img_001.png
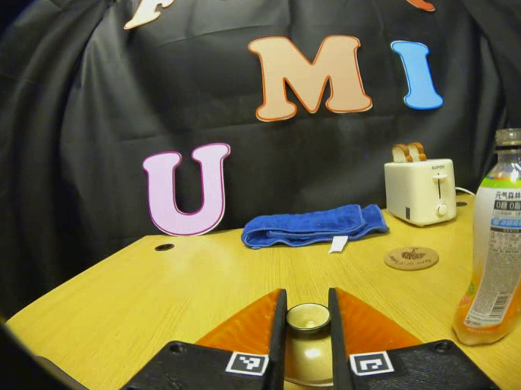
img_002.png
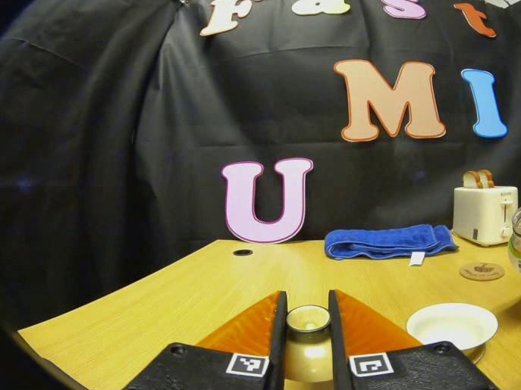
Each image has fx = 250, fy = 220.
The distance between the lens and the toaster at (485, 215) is 38.0 cm.
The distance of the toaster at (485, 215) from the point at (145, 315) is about 70.5 cm.
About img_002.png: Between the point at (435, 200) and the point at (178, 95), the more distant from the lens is the point at (178, 95).
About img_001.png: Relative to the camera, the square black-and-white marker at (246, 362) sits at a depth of 7.5 cm.
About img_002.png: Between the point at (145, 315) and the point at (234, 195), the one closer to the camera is the point at (145, 315).
